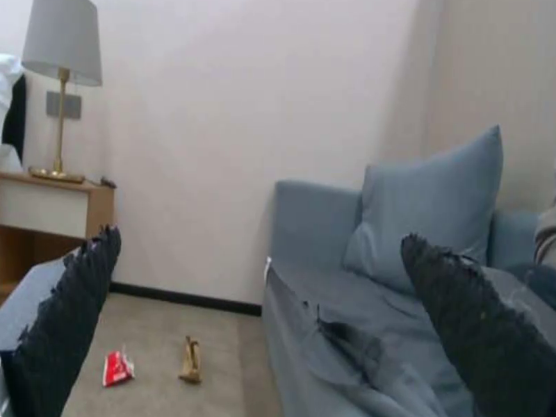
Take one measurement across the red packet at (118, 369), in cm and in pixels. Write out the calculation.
Real size ≈ 10.1 cm
Edge pixels: (103, 369), (133, 369)
Size in pixels = 133 - 103 = 30 px
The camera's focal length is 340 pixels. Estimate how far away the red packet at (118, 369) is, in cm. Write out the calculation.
Distance from the camera = focal length * real size / size in pixels = 340 * 10.1 / 30 = 114.5 cm
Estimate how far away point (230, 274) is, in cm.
188.1
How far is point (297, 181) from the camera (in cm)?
173.2
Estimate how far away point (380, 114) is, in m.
1.820
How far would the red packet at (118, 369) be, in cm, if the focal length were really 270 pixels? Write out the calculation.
Distance from the camera = focal length * real size / size in pixels = 270 * 10.1 / 30 = 90.9 cm
